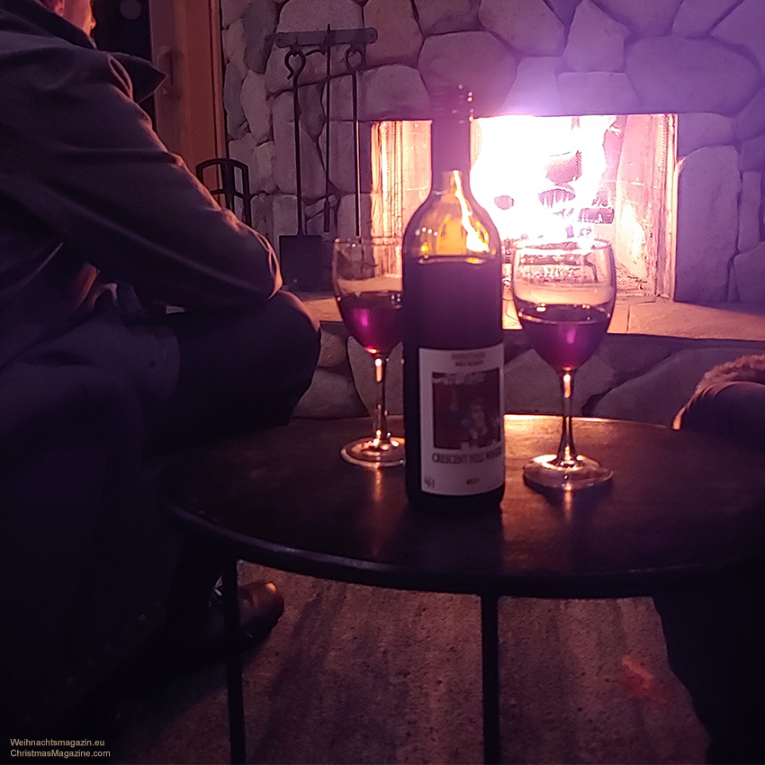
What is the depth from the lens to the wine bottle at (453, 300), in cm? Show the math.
Edges: (448, 92), (456, 512)
Actual size across the line of sight ≈ 34.3 cm
Apparent size = sqrt((456 - 448)^2 + (512 - 92)^2) = 420 px
Focal length ≈ 900 px
Distance = focal length * actual size / apparent size = 900 * 34.3 / 420 = 73.5 cm
